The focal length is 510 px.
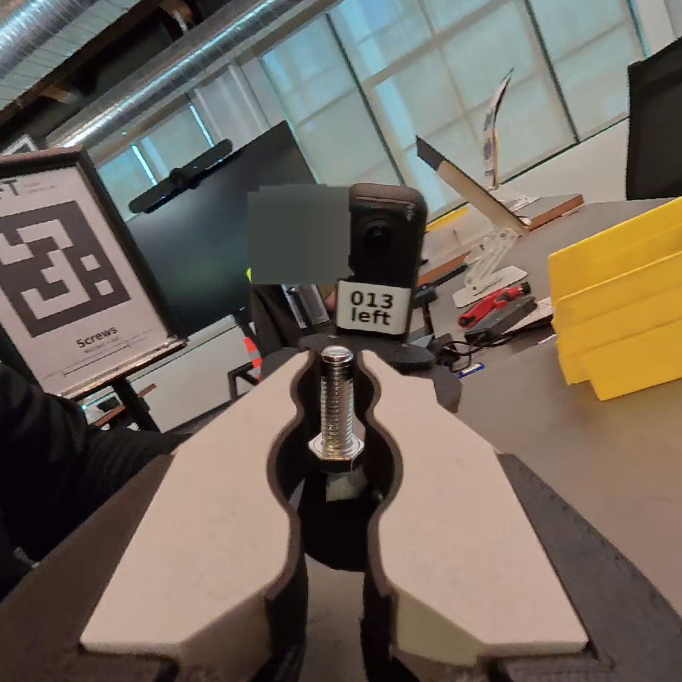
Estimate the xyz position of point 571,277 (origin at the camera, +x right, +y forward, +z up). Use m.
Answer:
(0.263, 0.597, 0.062)

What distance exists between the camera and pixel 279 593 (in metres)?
0.066

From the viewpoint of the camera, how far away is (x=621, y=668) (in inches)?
2.23

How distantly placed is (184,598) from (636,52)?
5.868 meters

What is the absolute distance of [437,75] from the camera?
4.988 meters

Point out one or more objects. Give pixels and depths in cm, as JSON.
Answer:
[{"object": "nut", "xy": [336, 449], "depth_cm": 14.3}, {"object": "silver bolt", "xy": [336, 403], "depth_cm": 13.9}]

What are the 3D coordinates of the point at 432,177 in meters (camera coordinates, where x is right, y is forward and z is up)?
(0.885, 5.161, 1.483)

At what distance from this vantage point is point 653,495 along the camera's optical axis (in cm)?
30.2

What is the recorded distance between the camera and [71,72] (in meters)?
4.267

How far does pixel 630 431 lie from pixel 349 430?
322 mm

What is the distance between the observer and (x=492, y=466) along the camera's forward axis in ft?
0.294

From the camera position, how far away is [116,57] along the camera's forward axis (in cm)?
474.7

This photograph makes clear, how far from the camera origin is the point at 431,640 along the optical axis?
0.063 meters
